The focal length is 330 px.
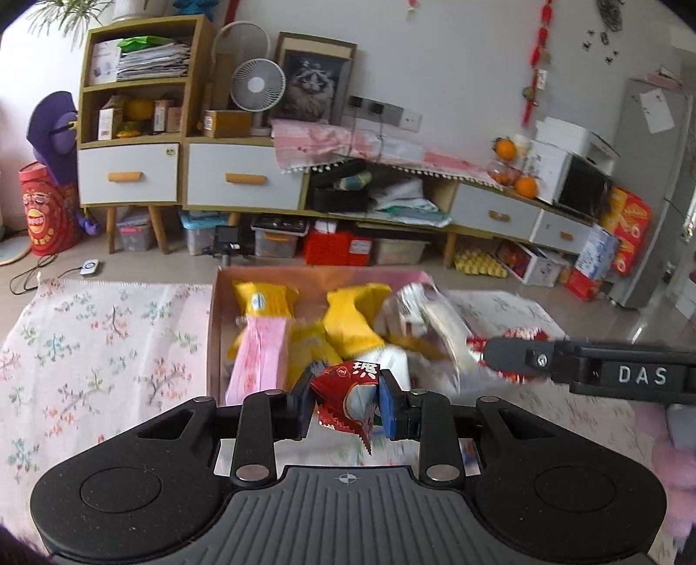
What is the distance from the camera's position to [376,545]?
0.137 ft

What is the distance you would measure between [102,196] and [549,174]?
1.727 m

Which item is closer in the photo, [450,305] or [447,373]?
[447,373]

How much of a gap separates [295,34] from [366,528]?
1.273 m

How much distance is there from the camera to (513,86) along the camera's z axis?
1129 millimetres

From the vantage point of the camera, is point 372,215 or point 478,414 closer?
point 478,414

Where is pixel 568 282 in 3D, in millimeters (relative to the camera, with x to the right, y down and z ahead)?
(1208, -99, 1506)

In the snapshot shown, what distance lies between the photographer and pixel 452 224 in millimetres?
1164

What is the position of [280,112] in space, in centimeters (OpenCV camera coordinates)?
(-25.0, -67.8, 101.6)

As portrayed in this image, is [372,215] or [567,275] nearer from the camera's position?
[372,215]

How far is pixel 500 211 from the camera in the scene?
1.184m

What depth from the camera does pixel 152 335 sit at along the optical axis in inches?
11.04

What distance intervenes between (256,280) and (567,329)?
4.393 feet

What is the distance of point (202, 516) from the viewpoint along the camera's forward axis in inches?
1.75

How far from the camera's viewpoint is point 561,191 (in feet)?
3.751

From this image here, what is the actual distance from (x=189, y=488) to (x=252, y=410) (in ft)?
0.118

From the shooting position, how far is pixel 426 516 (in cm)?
4.7

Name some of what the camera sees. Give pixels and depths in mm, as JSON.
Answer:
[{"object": "red snack packet", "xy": [345, 398], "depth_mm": 127}, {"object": "open cardboard box", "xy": [213, 330], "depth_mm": 255}, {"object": "floral cloth", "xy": [87, 348], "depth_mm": 240}]
